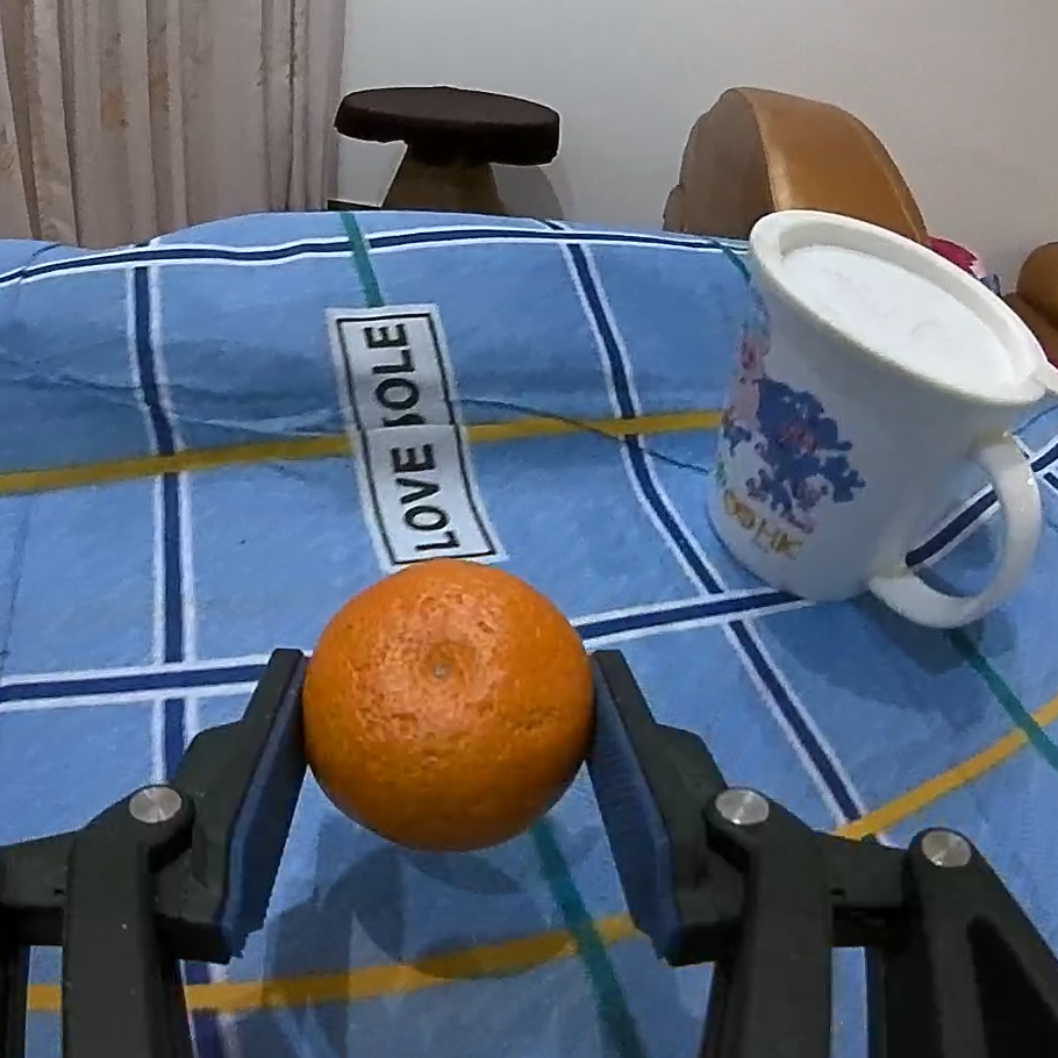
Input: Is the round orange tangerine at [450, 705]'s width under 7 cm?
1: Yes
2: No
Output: 1
